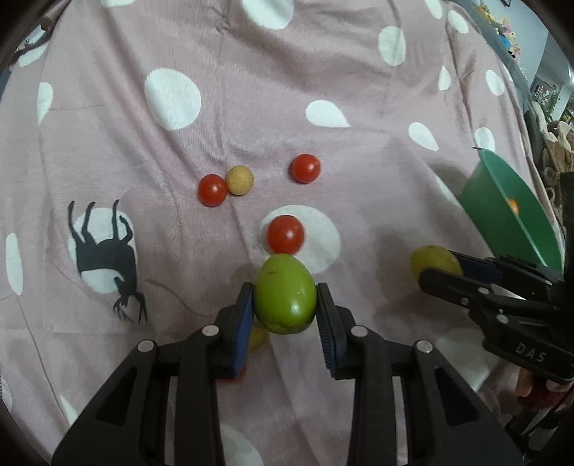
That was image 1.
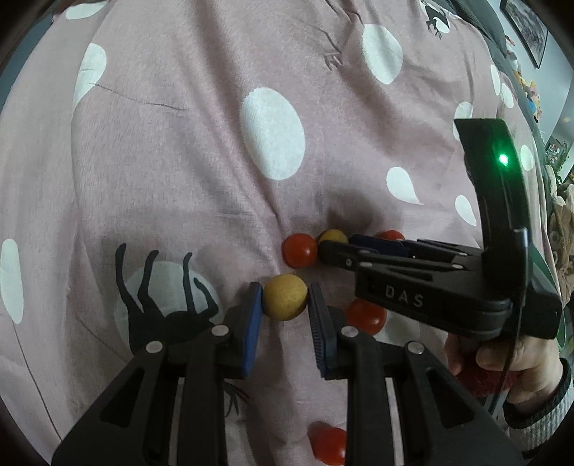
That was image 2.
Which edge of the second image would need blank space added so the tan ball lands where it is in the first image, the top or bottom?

Bottom

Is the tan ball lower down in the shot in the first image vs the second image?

No

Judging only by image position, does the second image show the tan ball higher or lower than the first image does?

Lower

